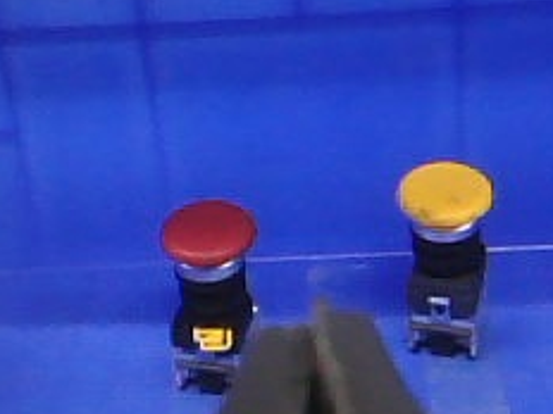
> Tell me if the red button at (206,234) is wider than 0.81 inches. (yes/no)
yes
